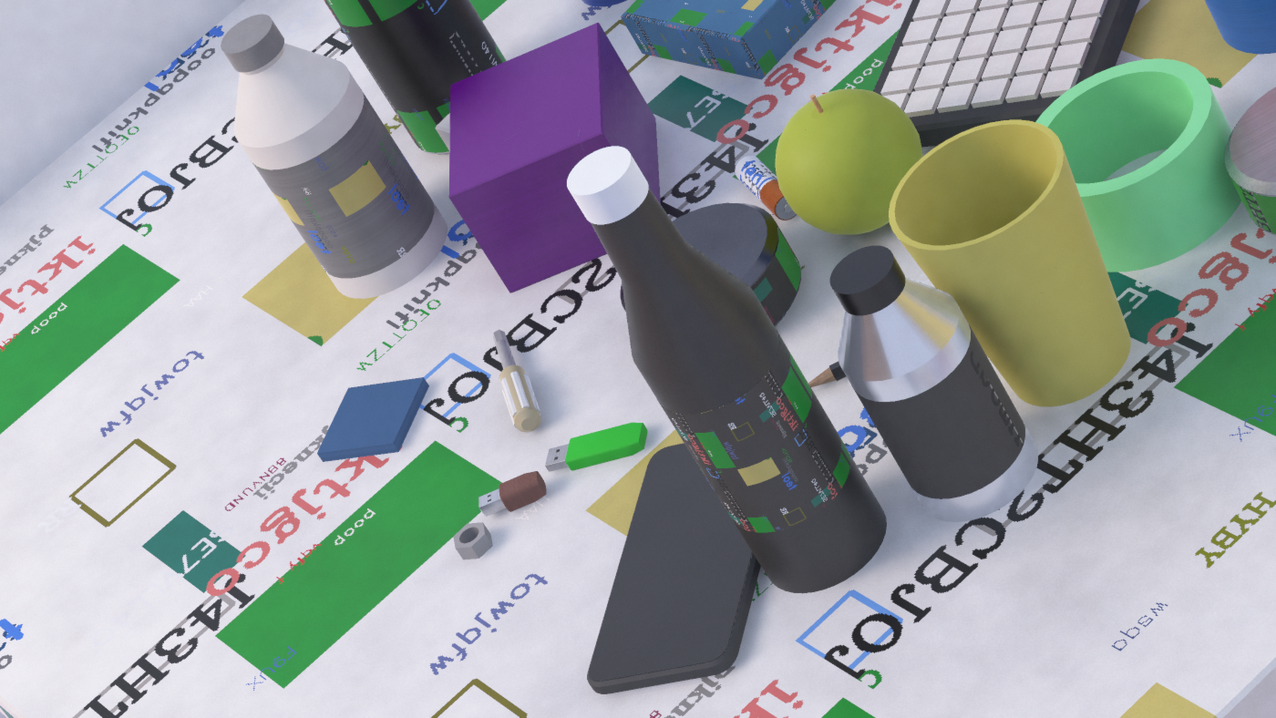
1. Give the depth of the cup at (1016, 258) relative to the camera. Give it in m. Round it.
1.8 meters
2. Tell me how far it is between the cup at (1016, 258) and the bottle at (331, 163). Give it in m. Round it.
0.5 meters
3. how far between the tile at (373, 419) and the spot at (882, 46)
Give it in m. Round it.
0.3 meters
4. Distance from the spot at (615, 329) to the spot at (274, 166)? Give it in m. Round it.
0.2 meters
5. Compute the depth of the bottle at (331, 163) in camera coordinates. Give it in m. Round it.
2.2 meters
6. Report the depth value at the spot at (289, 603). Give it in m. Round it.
2.0 meters
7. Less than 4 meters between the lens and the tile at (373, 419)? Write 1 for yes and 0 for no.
1
